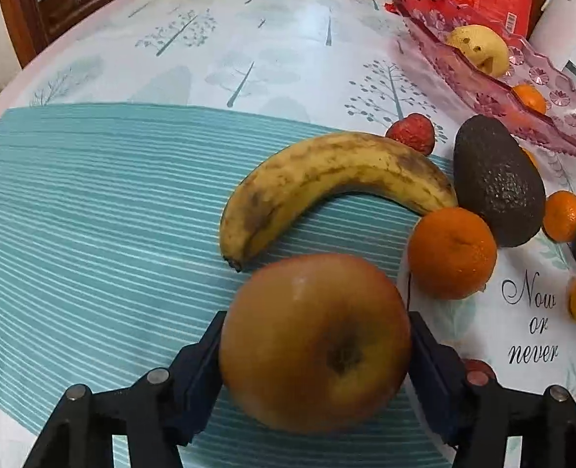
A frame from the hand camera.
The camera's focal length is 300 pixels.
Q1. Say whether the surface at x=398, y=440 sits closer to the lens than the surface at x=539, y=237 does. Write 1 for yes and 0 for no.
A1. 1

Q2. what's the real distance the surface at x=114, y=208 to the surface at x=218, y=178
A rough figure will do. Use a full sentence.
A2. The 3D distance between the surface at x=114, y=208 and the surface at x=218, y=178 comes to 0.06 m.

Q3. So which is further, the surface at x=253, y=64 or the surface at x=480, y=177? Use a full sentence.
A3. In terms of distance to the camera, between the surface at x=253, y=64 and the surface at x=480, y=177 the larger belongs to the surface at x=253, y=64.

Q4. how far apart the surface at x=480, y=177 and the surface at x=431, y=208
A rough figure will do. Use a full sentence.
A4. Going straight from the surface at x=480, y=177 to the surface at x=431, y=208 covers 0.03 m.

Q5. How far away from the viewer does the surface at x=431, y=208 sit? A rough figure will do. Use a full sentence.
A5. Measured from the camera, the surface at x=431, y=208 is 0.15 m away.

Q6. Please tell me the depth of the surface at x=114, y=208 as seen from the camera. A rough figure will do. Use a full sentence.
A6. Measured from the camera, the surface at x=114, y=208 is 0.15 m away.

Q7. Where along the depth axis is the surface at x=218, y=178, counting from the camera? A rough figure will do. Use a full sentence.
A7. The surface at x=218, y=178 sits 0.17 m from the camera.

